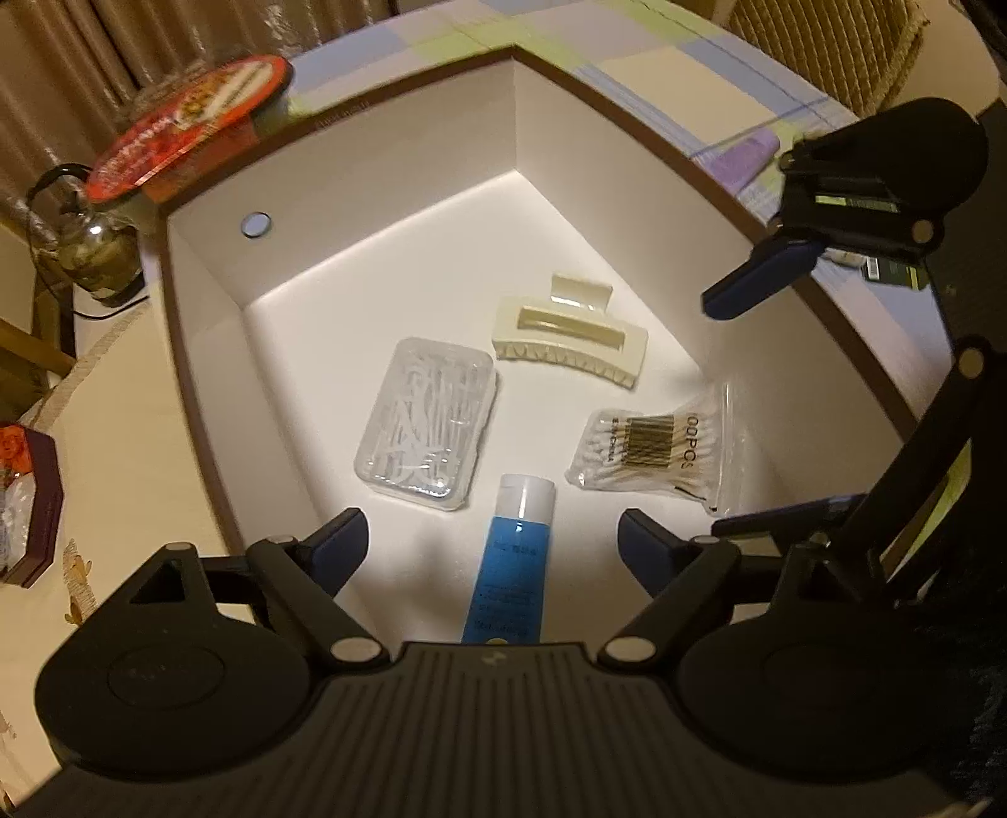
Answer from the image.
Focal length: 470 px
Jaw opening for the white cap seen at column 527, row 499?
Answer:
roughly 28 mm
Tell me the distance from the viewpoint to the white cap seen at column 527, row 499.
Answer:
roughly 221 mm
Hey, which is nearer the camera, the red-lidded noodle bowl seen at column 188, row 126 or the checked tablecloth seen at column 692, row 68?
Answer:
the red-lidded noodle bowl
